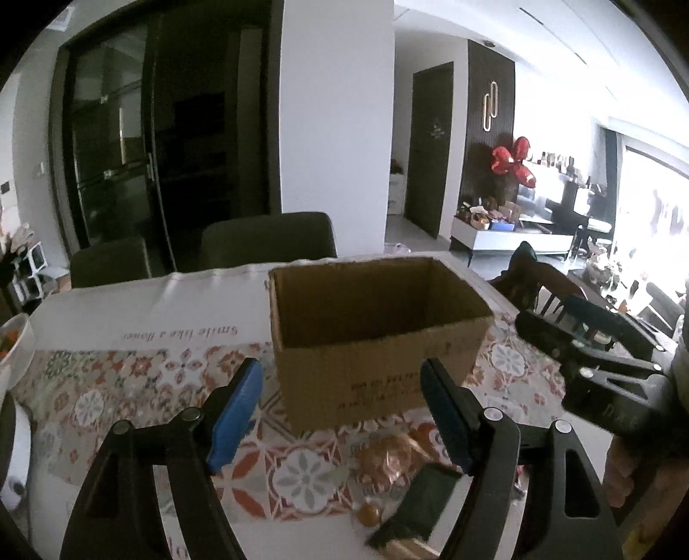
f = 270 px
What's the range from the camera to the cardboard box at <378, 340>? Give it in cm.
21.9 centimetres

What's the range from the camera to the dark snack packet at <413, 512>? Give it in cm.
19.5 centimetres

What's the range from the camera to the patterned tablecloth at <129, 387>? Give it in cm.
30.9 centimetres

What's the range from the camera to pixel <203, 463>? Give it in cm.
5.3 centimetres

